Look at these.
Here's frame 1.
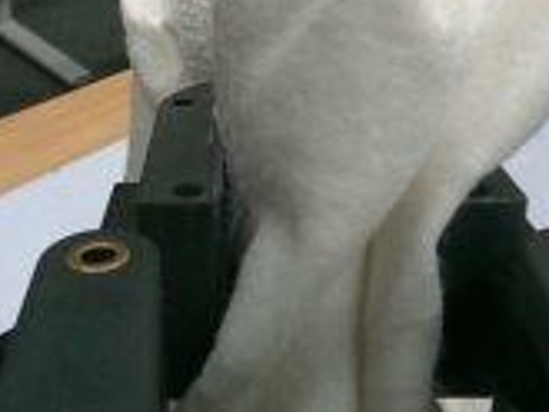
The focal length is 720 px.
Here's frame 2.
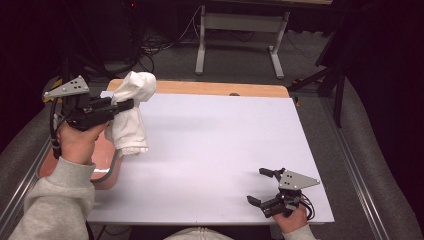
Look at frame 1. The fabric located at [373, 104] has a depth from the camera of 7.4 centimeters.
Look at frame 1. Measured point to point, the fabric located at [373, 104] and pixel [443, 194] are 1.3 centimeters apart.
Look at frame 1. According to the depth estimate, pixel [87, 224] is 46.7 centimeters from the camera.
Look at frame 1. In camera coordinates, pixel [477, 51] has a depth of 7.5 centimeters.
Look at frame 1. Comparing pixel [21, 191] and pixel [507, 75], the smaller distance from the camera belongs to pixel [507, 75].
